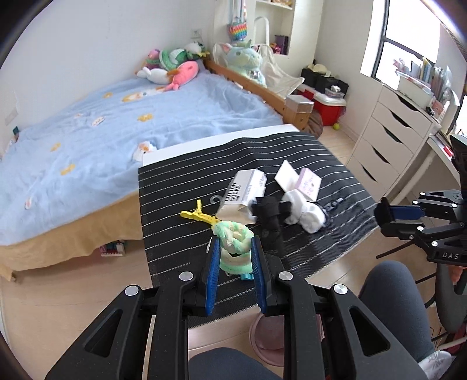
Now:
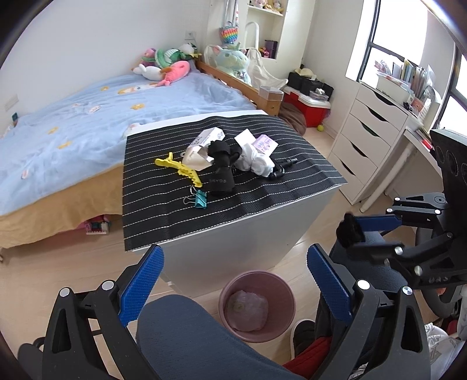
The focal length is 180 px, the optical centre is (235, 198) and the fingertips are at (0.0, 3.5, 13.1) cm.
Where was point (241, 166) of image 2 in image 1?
[288, 219]
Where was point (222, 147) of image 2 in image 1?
[272, 209]
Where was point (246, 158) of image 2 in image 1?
[294, 211]
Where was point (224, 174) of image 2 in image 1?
[276, 244]
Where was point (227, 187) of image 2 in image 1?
[279, 257]
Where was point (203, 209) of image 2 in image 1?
[250, 281]
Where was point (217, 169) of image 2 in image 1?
[264, 231]
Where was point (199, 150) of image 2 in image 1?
[240, 209]
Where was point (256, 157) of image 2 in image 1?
[307, 211]
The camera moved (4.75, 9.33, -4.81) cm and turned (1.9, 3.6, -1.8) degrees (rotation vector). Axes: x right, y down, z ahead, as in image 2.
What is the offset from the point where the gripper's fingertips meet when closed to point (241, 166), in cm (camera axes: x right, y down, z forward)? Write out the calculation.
Same point in image 1: (288, 219)
Lens distortion: small
With the camera's turn undone = (288, 219) rotated by (-1.9, -3.6, 1.8) degrees = (275, 226)
Shift in y = 226 - 166 = 60 px
Pixels from centre = 226 - 198 = 28 px
Depth = (focal length * move down - pixels from centre * move ahead) / shift = (180 * 9.33 - 28 * (-4.81)) / 60 = (1679.4 - (-134.68)) / 60 = 1814.08 / 60 = 30.2 cm
Right of the camera = (x - centre x) * depth / focal length = (241 - 235) * 30.2 / 180 = 1.0 cm
Down from the camera = (y - centre y) * depth / focal length = (166 - 198) * 30.2 / 180 = -5.4 cm
From the fingertips = (right, down, depth) - fingertips = (1.0, -5.4, 30.2) - (0.0, 3.5, 13.1) = (1.0, -8.9, 17.1) cm
Between the fingers? no
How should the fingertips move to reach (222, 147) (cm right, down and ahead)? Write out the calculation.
Same point in image 1: (272, 209)
Lens distortion: small
With the camera's turn undone = (272, 209) rotated by (-1.9, -3.6, 1.8) degrees = (260, 216)
Shift in y = 216 - 147 = 69 px
Pixels from centre = 216 - 198 = 18 px
Depth = (focal length * move down - pixels from centre * move ahead) / shift = (180 * 9.33 - 18 * (-4.81)) / 69 = (1679.4 - (-86.58)) / 69 = 1765.98 / 69 = 25.6 cm
Right of the camera: about -1.9 cm
Down from the camera: about -7.5 cm
From the fingertips = (right, down, depth) - fingertips = (-1.9, -7.5, 25.6) - (0.0, 3.5, 13.1) = (-1.9, -11.0, 12.5) cm
Between the fingers? no
